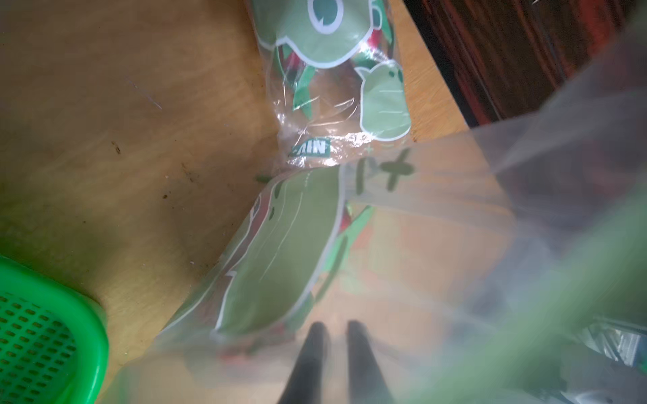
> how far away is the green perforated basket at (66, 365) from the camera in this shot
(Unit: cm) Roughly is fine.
22 centimetres.
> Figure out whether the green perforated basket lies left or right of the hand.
Left.
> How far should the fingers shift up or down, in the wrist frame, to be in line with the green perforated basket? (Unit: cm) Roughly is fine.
Down: 14 centimetres.
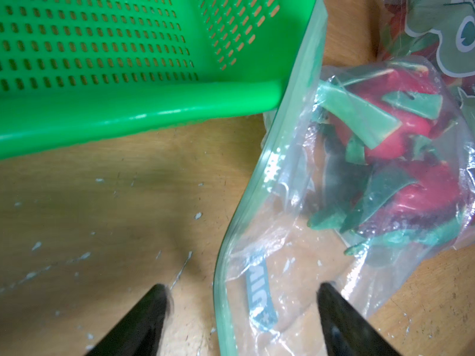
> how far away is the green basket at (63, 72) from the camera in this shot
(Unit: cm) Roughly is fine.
14 centimetres.
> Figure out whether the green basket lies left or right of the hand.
Left.
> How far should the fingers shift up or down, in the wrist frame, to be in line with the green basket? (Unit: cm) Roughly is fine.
Up: 9 centimetres.
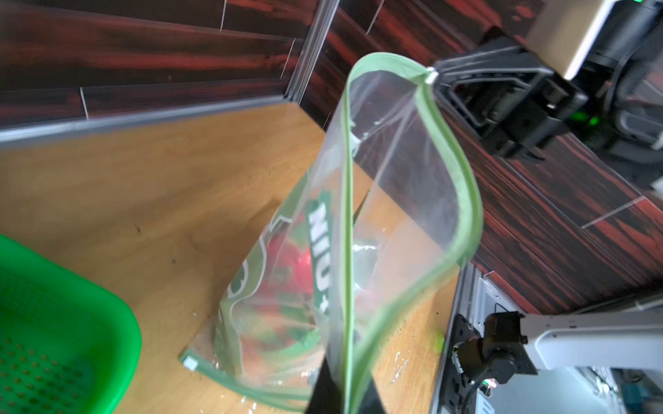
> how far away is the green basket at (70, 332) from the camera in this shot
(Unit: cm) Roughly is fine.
22 centimetres.
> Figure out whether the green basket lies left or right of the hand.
Left.
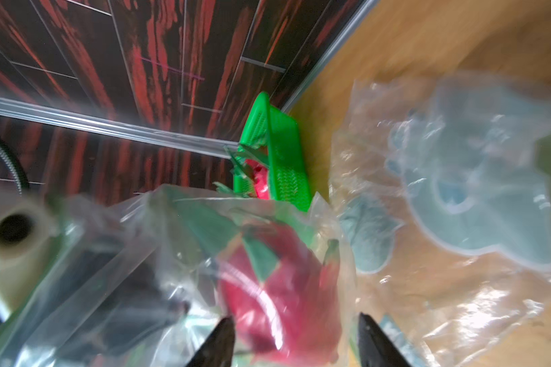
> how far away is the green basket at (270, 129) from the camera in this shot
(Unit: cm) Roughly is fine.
44 centimetres.
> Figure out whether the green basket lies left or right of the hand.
Left.
